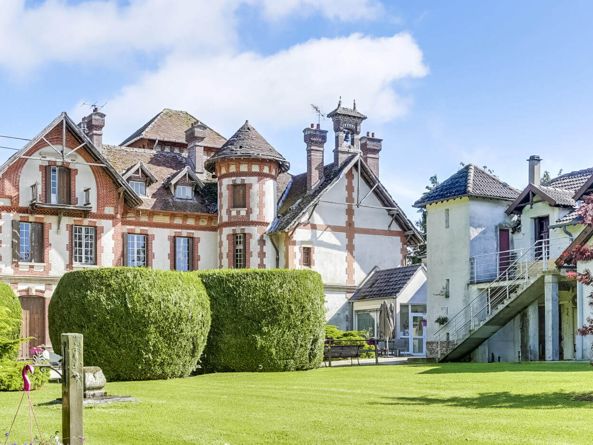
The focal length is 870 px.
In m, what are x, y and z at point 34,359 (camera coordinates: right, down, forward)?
(-3.81, 2.00, 12.69)

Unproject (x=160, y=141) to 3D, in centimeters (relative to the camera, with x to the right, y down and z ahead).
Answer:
(-689, -410, 4412)

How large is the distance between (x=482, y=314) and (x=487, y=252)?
8.11 feet

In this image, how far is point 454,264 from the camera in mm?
31791

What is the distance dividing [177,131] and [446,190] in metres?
17.9

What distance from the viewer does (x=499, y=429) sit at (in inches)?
421

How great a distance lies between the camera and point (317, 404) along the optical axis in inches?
548

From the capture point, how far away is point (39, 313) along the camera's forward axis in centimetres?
3457

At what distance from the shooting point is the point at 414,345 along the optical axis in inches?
1452

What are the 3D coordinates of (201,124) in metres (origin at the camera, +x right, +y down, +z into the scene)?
(-4.69, -4.86, 43.17)

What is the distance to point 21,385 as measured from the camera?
1827 centimetres

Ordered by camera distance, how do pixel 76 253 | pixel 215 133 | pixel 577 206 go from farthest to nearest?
pixel 215 133 → pixel 76 253 → pixel 577 206

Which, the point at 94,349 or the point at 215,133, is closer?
the point at 94,349

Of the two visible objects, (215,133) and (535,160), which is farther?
(215,133)

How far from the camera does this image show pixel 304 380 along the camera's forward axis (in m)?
19.6

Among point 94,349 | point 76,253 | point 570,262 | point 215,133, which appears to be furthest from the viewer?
point 215,133

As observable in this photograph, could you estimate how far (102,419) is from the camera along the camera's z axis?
40.6ft

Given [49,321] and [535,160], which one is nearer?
[49,321]

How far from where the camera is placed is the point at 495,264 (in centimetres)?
3105

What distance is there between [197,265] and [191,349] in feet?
56.4

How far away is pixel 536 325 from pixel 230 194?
14761mm

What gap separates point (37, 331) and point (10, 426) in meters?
23.3

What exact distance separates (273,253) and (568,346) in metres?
13.3
